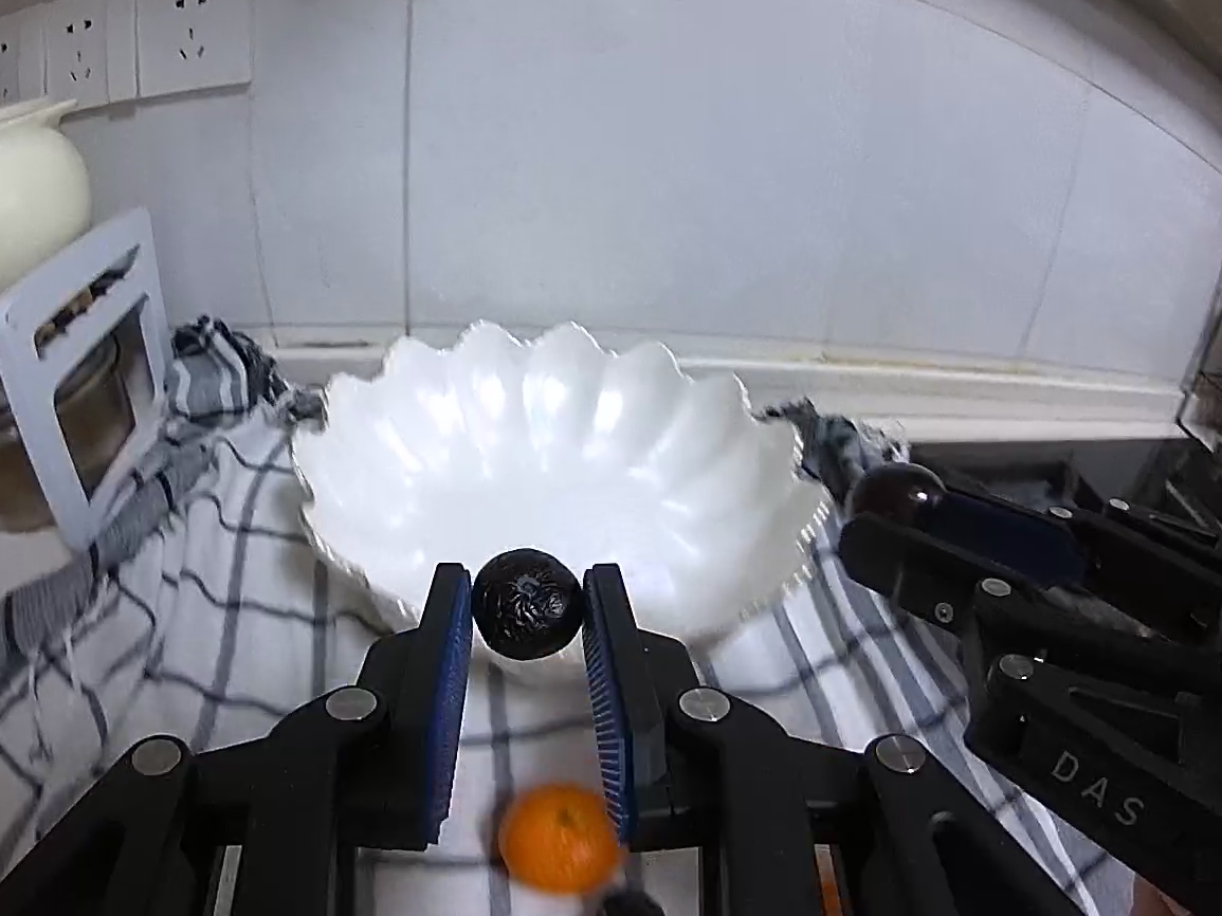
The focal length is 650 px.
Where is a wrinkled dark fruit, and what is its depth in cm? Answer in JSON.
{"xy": [529, 605], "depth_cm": 12.0}
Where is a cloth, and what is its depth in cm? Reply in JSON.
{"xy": [132, 651], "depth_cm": 27.5}
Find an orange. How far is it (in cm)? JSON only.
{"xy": [561, 838], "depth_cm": 19.9}
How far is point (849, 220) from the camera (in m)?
0.46
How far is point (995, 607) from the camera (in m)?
0.10
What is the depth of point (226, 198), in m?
0.42
